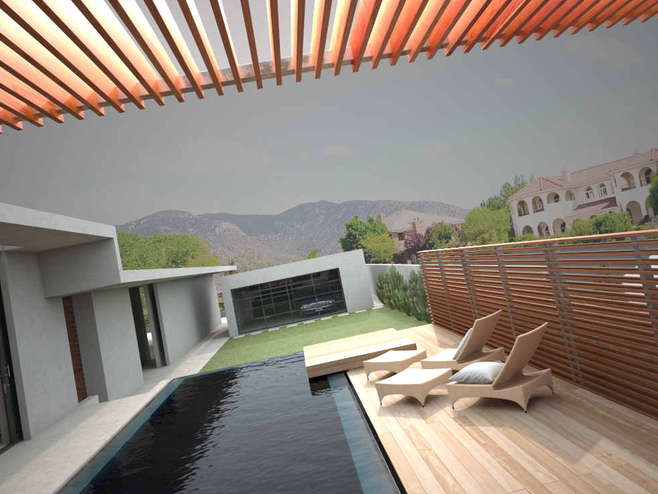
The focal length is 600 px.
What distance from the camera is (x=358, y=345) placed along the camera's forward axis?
38.9ft

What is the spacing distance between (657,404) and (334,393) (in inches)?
189

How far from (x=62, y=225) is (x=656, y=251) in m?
8.23

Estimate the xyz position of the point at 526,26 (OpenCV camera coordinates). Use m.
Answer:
(1.12, -1.25, 3.30)

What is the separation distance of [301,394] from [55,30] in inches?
319

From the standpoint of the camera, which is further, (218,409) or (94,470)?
(218,409)

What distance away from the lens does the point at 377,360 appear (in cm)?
976

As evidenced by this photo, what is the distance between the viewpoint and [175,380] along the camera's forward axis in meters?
13.8

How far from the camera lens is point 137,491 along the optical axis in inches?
262

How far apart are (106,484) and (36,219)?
3.73 metres

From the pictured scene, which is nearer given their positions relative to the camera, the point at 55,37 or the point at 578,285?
the point at 55,37

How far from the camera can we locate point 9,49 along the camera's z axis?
2423mm

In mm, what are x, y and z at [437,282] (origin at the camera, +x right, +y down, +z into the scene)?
(2357, 758, 12969)

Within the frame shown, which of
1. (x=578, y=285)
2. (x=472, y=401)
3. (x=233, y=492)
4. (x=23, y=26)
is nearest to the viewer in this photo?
(x=23, y=26)

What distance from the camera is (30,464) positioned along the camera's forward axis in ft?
28.8

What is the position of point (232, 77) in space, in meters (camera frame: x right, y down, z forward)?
(-0.53, -0.93, 3.22)

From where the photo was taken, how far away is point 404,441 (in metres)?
6.47

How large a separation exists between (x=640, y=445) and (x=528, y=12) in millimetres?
3915

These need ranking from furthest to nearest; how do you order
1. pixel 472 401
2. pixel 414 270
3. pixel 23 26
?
pixel 414 270 > pixel 472 401 > pixel 23 26

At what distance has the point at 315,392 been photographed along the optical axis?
9667 millimetres

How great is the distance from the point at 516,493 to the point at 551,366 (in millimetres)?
3441

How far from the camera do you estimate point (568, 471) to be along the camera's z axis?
4.93 meters

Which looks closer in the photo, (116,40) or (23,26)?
(23,26)
